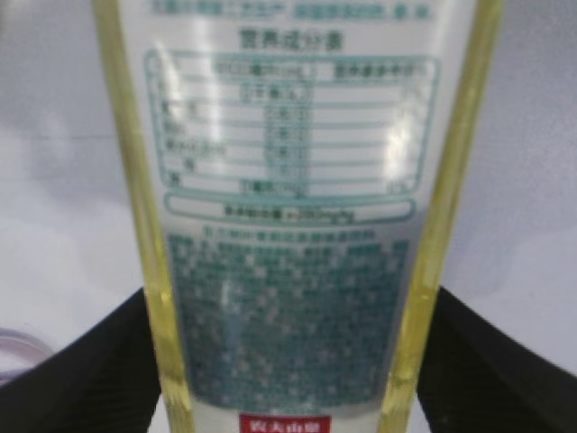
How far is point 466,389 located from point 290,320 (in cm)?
3.9

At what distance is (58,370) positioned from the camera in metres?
0.077

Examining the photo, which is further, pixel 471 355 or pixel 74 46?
pixel 74 46

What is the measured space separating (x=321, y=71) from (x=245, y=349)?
5.0 centimetres

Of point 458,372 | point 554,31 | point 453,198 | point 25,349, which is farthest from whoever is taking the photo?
point 25,349

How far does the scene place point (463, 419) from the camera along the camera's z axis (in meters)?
0.088

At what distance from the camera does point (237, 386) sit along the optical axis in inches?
3.29

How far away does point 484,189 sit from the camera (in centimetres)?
13.3

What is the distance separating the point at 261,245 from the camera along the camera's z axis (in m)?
0.067

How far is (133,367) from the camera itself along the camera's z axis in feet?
0.310

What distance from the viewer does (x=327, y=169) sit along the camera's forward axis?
0.061 m

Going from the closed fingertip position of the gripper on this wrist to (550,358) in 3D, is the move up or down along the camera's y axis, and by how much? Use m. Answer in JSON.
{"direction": "down", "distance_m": 0.035}

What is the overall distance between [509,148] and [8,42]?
0.137 meters

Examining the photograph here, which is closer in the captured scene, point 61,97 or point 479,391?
point 479,391

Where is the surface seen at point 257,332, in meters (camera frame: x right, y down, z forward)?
(-0.006, 0.023, 0.076)

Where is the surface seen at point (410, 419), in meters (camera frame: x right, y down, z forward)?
(0.051, 0.093, 0.189)

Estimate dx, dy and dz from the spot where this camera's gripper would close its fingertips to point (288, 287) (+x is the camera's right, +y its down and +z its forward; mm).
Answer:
(1, -11, -50)

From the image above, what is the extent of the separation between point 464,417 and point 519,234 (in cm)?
7.4

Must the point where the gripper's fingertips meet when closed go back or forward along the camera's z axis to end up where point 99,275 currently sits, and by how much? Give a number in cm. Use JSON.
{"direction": "forward", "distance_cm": 2.9}

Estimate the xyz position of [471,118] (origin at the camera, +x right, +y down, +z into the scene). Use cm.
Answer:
(5.0, -2.2, 12.3)

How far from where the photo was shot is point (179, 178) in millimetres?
63

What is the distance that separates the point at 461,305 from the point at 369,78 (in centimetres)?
6.6

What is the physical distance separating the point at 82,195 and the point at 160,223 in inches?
3.11

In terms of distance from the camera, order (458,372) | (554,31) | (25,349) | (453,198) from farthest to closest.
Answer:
(25,349)
(453,198)
(554,31)
(458,372)

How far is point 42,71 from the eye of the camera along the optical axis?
4.58 inches

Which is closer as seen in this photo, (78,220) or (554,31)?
(554,31)

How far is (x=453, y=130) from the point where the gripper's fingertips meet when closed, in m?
0.065
